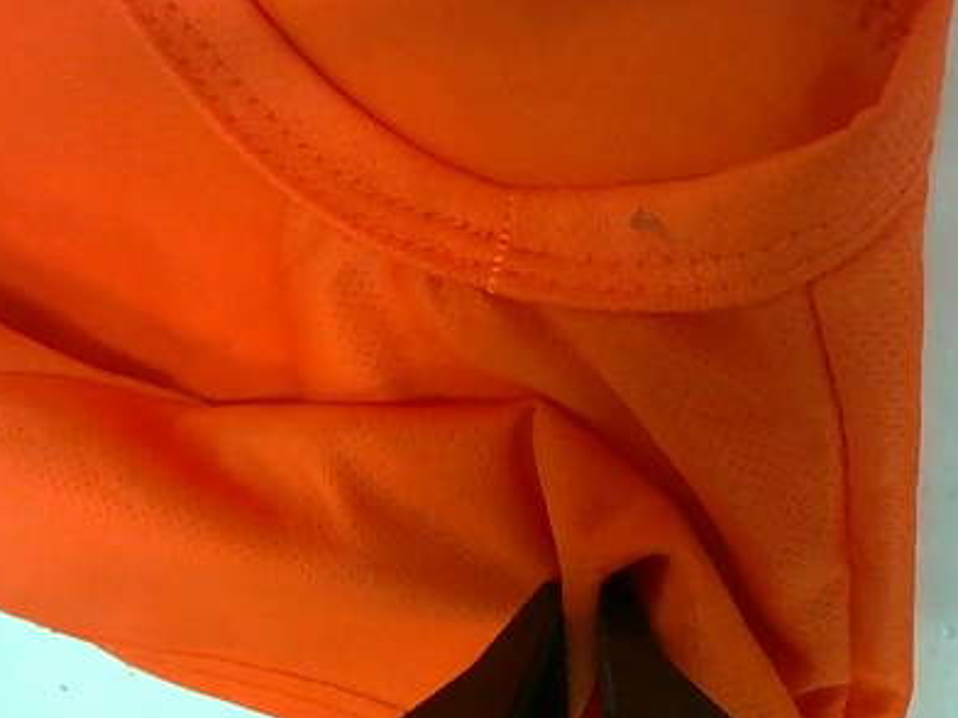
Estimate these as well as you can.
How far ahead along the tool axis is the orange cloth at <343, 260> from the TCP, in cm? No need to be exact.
about 3 centimeters

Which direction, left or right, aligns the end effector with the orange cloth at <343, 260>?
left

